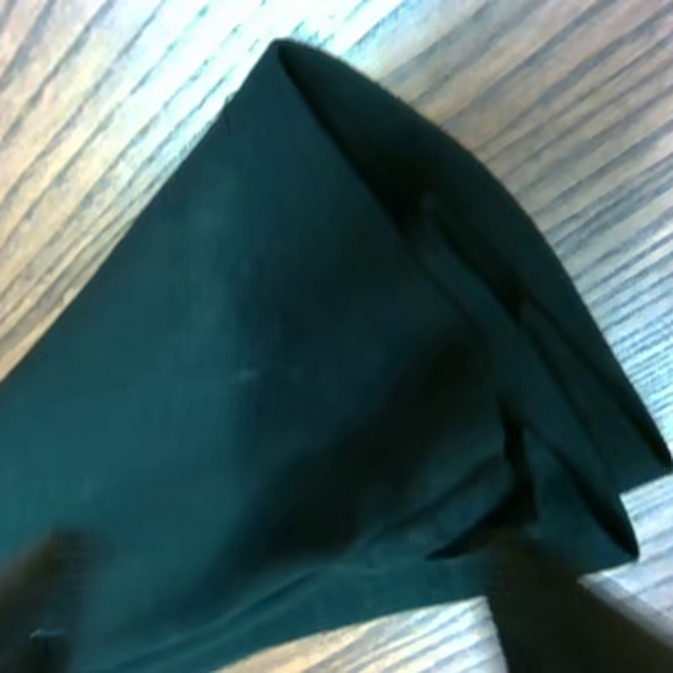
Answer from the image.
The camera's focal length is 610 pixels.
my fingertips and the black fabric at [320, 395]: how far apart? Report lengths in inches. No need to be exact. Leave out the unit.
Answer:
4
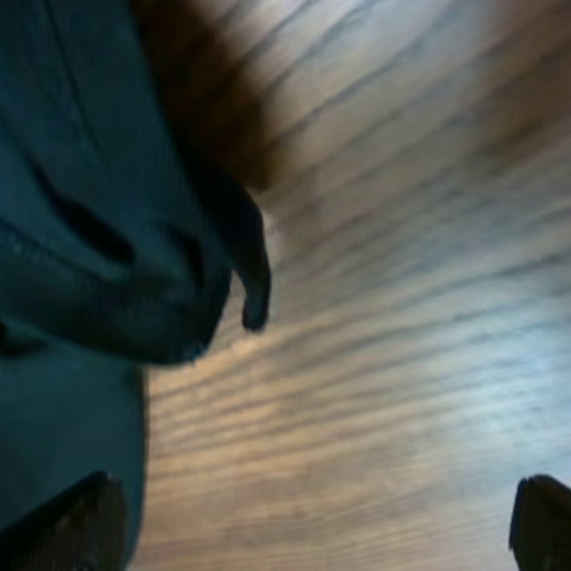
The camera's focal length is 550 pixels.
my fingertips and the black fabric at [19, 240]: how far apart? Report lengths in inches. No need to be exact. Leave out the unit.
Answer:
3
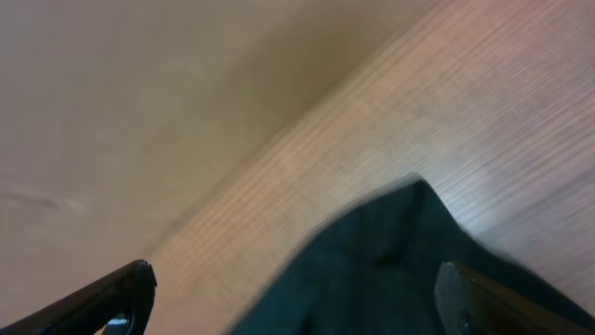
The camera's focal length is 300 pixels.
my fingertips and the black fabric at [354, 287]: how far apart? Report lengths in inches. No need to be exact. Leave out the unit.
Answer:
6
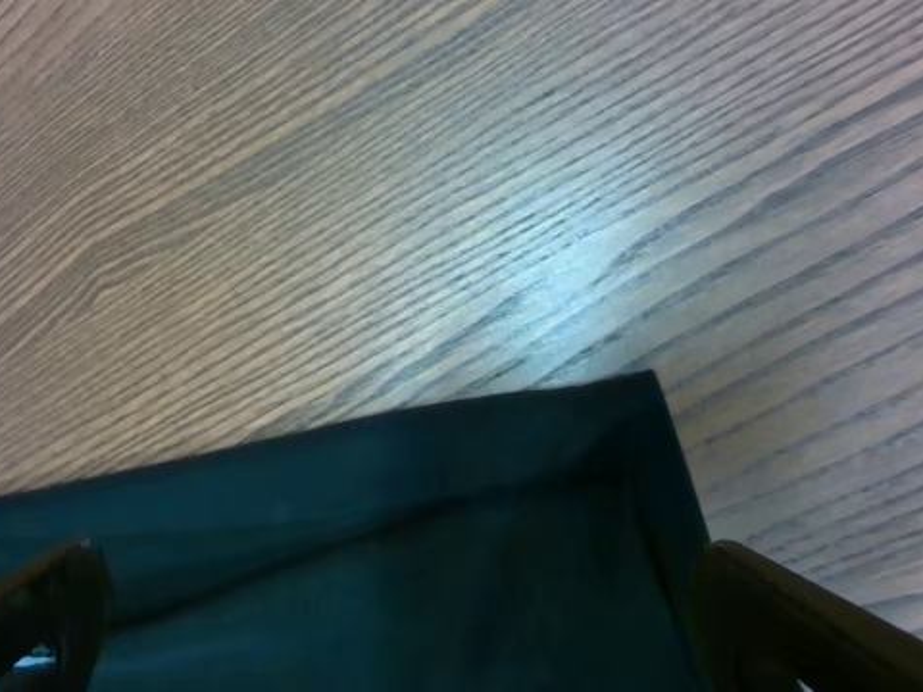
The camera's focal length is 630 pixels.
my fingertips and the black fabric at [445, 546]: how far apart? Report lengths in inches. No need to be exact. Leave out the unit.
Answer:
5
